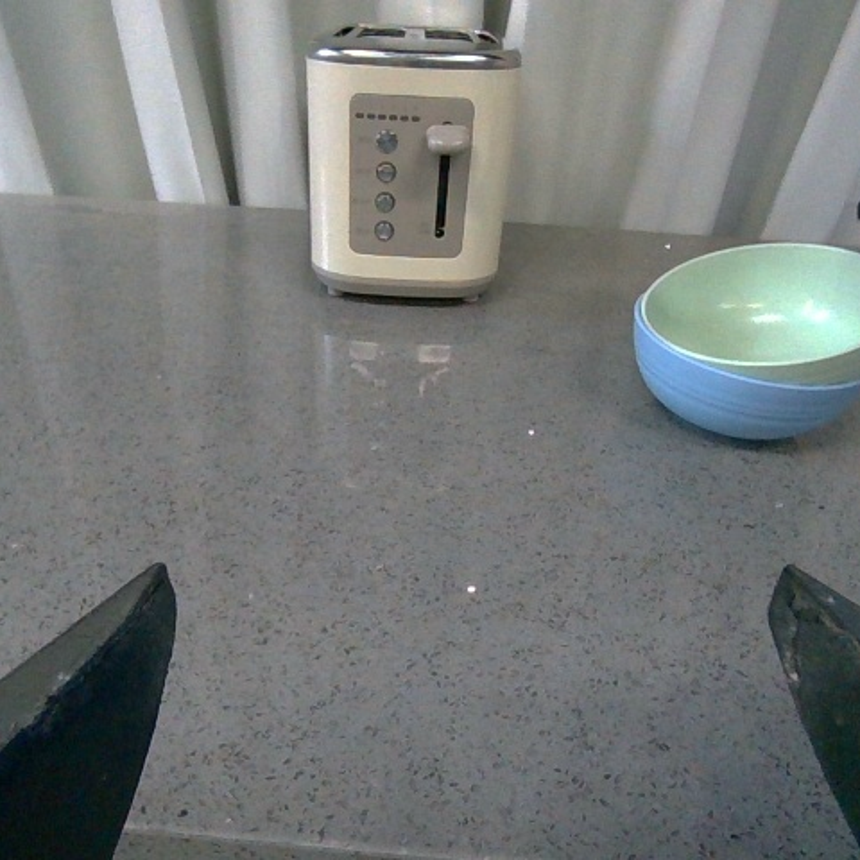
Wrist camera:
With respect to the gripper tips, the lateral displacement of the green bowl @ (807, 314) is 24.8 centimeters to the right.
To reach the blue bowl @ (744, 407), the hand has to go right.
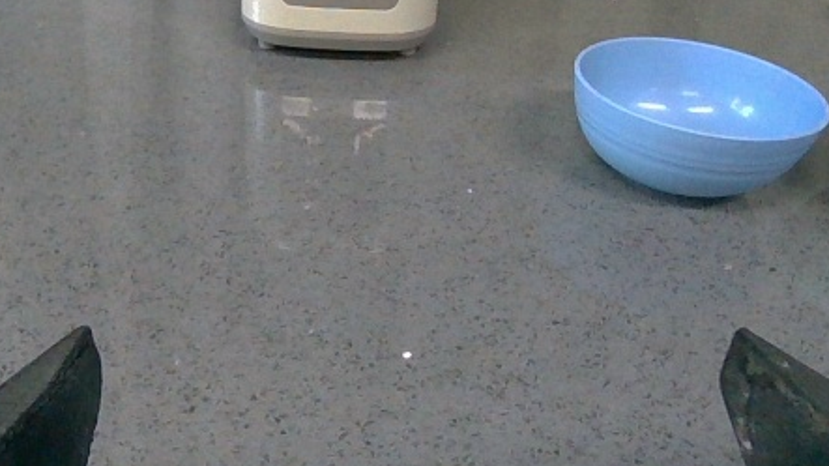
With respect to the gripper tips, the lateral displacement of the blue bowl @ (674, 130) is 15.9 centimeters to the right.
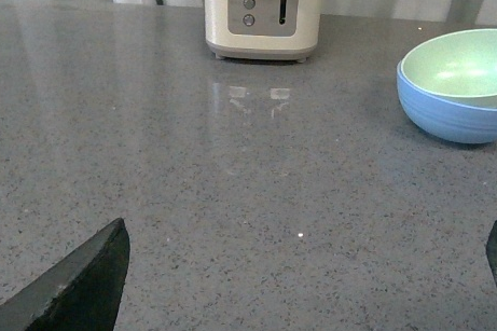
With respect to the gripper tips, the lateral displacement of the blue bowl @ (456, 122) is 16.3 centimeters to the right.
